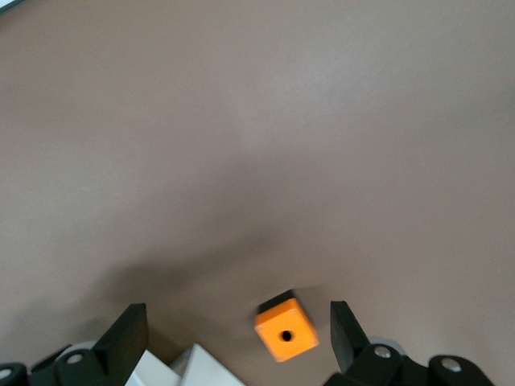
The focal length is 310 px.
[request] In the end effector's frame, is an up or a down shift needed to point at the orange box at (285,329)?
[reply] Down.
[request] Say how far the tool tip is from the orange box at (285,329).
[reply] ~0.371m.
